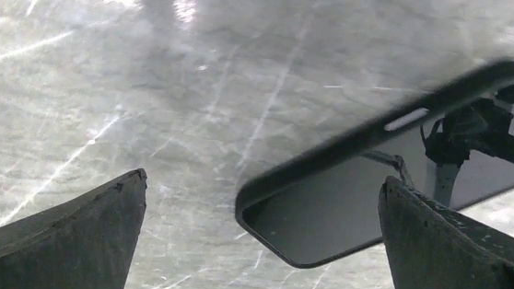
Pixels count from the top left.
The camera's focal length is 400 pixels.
Q1. Does the black phone at (464, 142) sit on the left-hand side of the gripper in this picture?
A1. no

Q2. How far to go forward till I'm level with the black phone at (464, 142)? Measure in cm. Number only.
A2. 3.3

